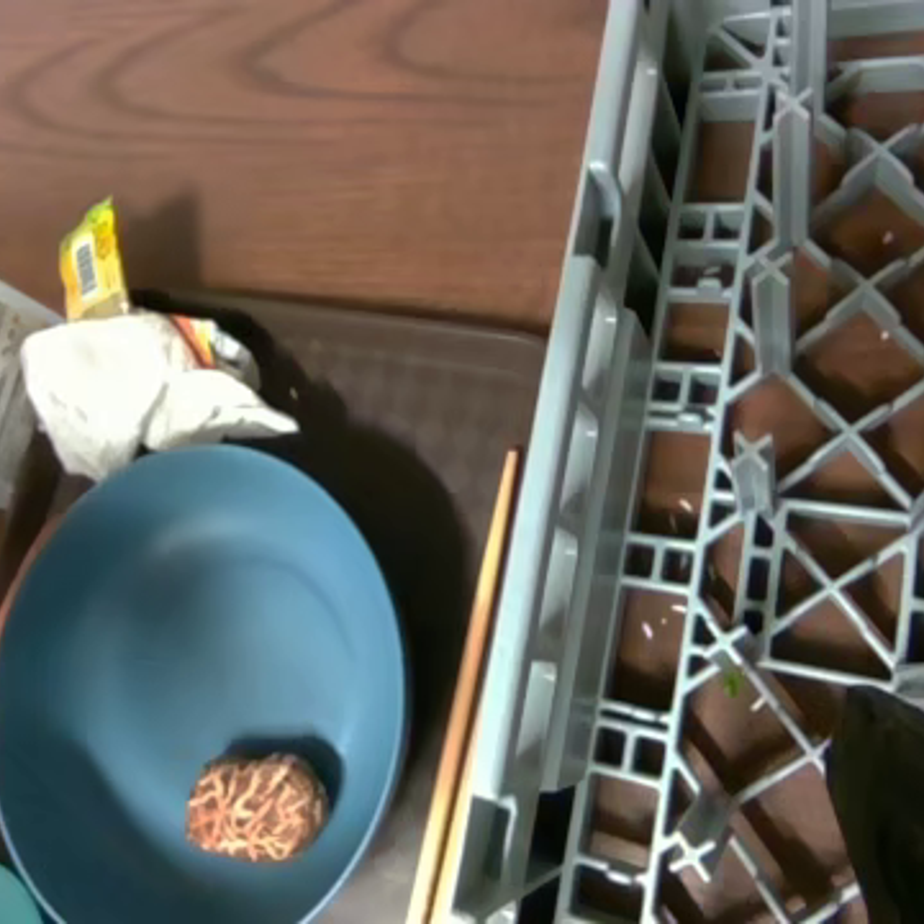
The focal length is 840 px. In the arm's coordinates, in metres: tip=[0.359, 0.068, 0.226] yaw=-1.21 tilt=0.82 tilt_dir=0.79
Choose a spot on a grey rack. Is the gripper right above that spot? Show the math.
Grey rack: pixel (668, 252)
Where the gripper would land: (667, 729)
Offset right in the picture ≈ 0.016 m
Offset up in the picture ≈ 0.178 m
Picture right, in the arm's axes = (cos(yaw), sin(yaw)) = (cos(-1.21), sin(-1.21)) = (0.353, -0.936)
Picture up, in the arm's axes = (-sin(yaw), cos(yaw)) = (0.936, 0.353)
Move = offset right * picture right + offset up * picture up = 0.016 * (0.353, -0.936) + 0.178 * (0.936, 0.353) = (0.172, 0.048) m
New position = tip + move = (0.359, 0.068) + (0.172, 0.048) = (0.531, 0.116) m
Length of the move = sqrt(0.172^2 + 0.048^2) = 0.179 m
Lined up (within 0.02 m)? 0.179 >= 0.02, so no
